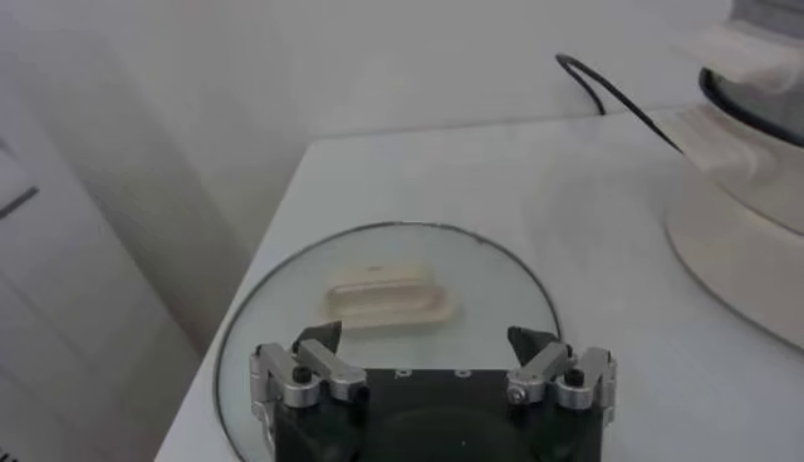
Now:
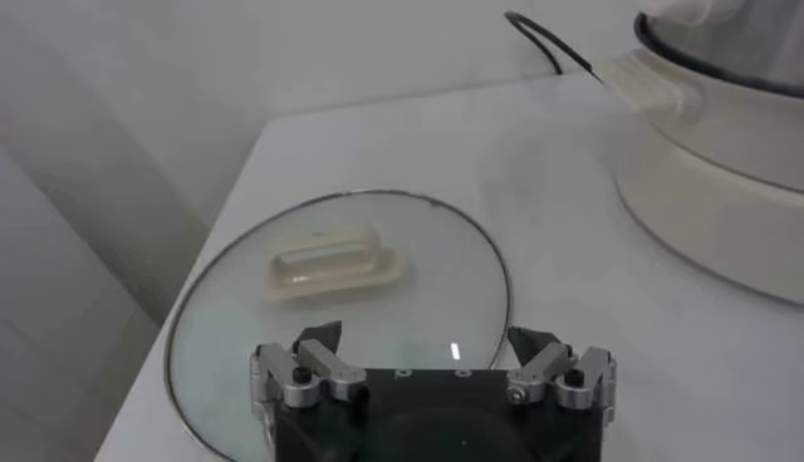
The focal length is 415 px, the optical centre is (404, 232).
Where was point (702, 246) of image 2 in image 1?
[765, 308]
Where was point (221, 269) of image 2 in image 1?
[268, 292]
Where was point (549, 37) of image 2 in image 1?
[600, 80]
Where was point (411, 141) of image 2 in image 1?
[455, 173]
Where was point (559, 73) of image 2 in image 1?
[603, 113]
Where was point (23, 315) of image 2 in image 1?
[66, 319]
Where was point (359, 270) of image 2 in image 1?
[412, 307]
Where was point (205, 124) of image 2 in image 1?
[250, 143]
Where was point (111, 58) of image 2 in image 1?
[169, 76]
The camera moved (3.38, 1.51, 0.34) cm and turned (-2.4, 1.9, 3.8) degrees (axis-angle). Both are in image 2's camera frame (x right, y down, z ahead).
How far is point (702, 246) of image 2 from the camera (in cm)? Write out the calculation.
Match in image 1: (765, 308)
Lens distortion: small
Without the rotation = (765, 308) rotated by (2.4, -1.9, -3.8) degrees = (743, 266)
Parallax in x = 743 - 702 = 41 px
Pixels from centre = 743 - 404 = 339 px
Depth = (focal length × move right - pixels from centre × move ahead) / parallax = (415 × 3.38 - 339 × 0.34) / 41 = (1402.7 - 115.26) / 41 = 1287.44 / 41 = 31.4 cm
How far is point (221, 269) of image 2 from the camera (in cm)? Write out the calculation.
Match in image 1: (268, 292)
Lens distortion: small
Without the rotation = (268, 292) rotated by (2.4, -1.9, -3.8) degrees = (257, 284)
Parallax in x = 257 - 221 = 36 px
Pixels from centre = 257 - 404 = -147 px
Depth = (focal length × move right - pixels from centre × move ahead) / parallax = (415 × 3.38 - (-147) × 0.34) / 36 = (1402.7 - (-49.98)) / 36 = 1452.68 / 36 = 40.4 cm
